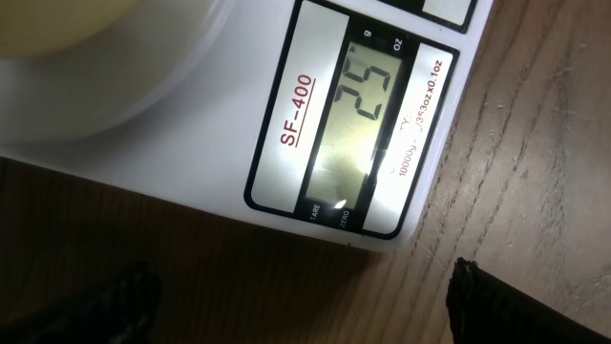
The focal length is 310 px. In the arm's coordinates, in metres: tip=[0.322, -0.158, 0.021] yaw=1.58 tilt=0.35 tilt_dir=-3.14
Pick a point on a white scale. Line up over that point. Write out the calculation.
White scale: at (289, 143)
Spot straight below the gripper: (305, 247)
Offset right in the image ≈ -0.005 m
Offset up in the image ≈ 0.042 m
Image right, in the arm's axes = (cos(yaw), sin(yaw)) = (cos(1.58), sin(1.58)) = (-0.009, 1.000)
Image up, in the arm's axes = (-sin(yaw), cos(yaw)) = (-1.000, -0.009)
Move = offset right × image right + offset up × image up = -0.005 × (-0.009, 1.000) + 0.042 × (-1.000, -0.009) = (-0.042, -0.005) m
Goal = tip + move = (0.322, -0.158) + (-0.042, -0.005) = (0.280, -0.163) m
Distance to move = √((-0.042)² + (-0.005)²) = 0.042 m
Lined up before the move (within 0.02 m)? 0.042 ≥ 0.02, so no
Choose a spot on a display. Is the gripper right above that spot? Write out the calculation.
Display: at (369, 71)
Spot straight below the gripper: (305, 247)
Offset right in the image ≈ 0.021 m
Offset up in the image ≈ 0.066 m
Image right, in the arm's axes = (cos(yaw), sin(yaw)) = (cos(1.58), sin(1.58)) = (-0.009, 1.000)
Image up, in the arm's axes = (-sin(yaw), cos(yaw)) = (-1.000, -0.009)
Move = offset right × image right + offset up × image up = 0.021 × (-0.009, 1.000) + 0.066 × (-1.000, -0.009) = (-0.066, 0.020) m
Goal = tip + move = (0.322, -0.158) + (-0.066, 0.020) = (0.256, -0.138) m
Distance to move = √((-0.066)² + 0.020²) = 0.069 m
Lined up (within 0.02 m)? 0.069 ≥ 0.02, so no
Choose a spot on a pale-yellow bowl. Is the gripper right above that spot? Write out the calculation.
Pale-yellow bowl: at (45, 25)
Spot straight below the gripper: (305, 247)
Offset right in the image ≈ -0.066 m
Offset up in the image ≈ 0.072 m
Image right, in the arm's axes = (cos(yaw), sin(yaw)) = (cos(1.58), sin(1.58)) = (-0.009, 1.000)
Image up, in the arm's axes = (-sin(yaw), cos(yaw)) = (-1.000, -0.009)
Move = offset right × image right + offset up × image up = -0.066 × (-0.009, 1.000) + 0.072 × (-1.000, -0.009) = (-0.071, -0.067) m
Goal = tip + move = (0.322, -0.158) + (-0.071, -0.067) = (0.251, -0.225) m
Distance to move = √((-0.071)² + (-0.067)²) = 0.098 m
Lined up (within 0.02 m)? 0.098 ≥ 0.02, so no
